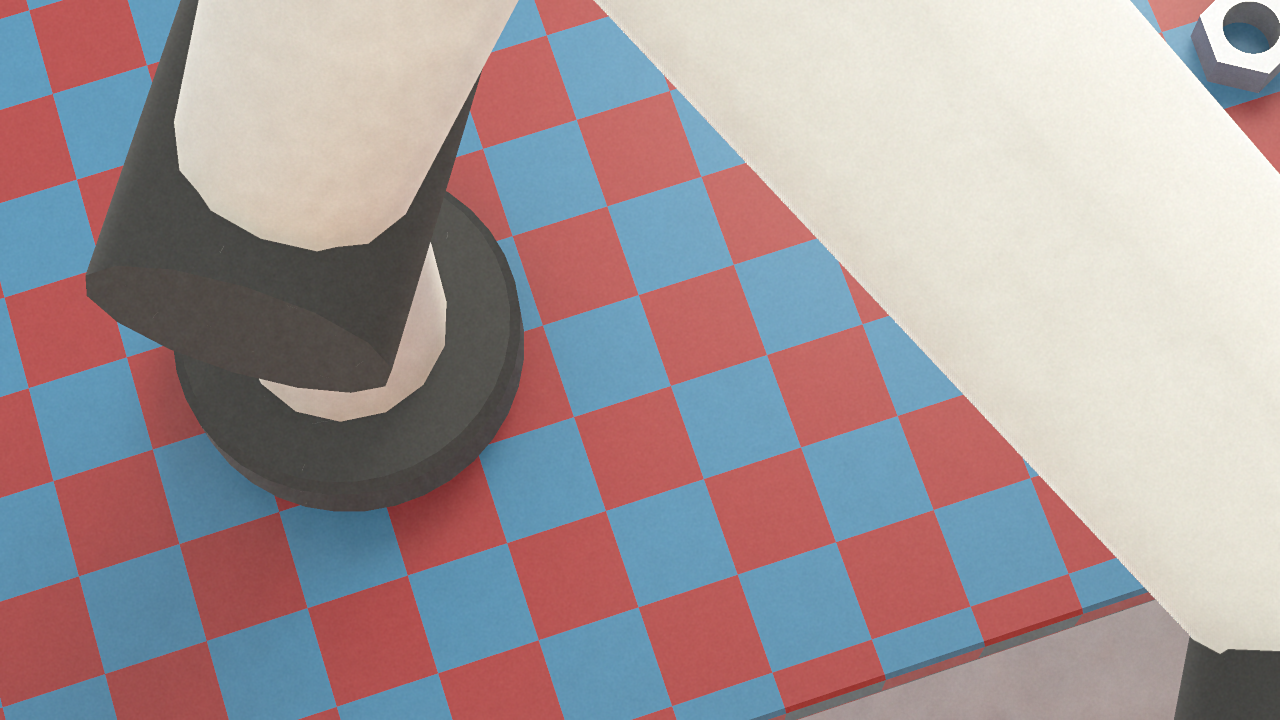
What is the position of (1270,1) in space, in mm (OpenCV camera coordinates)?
(269, -153, 1044)

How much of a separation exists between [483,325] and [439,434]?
49 mm

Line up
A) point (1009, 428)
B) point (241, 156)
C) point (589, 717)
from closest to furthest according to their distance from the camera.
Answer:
1. point (1009, 428)
2. point (241, 156)
3. point (589, 717)

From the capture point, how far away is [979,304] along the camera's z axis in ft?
1.653

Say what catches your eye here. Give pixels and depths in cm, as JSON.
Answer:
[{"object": "nut", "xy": [1227, 57], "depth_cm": 103.6}]

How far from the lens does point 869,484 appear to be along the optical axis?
1.001 meters

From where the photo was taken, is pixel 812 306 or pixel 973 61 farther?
pixel 812 306

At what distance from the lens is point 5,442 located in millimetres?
1011

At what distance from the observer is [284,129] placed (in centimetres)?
68.5

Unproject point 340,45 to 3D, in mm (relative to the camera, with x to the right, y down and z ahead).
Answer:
(-75, -79, 617)

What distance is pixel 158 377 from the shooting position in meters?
1.019

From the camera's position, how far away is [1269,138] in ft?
3.434

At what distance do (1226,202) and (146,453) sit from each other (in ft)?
1.983

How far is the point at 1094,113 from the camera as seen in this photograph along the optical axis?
19.32 inches

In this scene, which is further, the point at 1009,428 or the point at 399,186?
the point at 399,186

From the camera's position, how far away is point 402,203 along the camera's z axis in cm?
78.3

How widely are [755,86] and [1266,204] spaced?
0.368 feet

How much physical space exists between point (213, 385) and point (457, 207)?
12.3cm
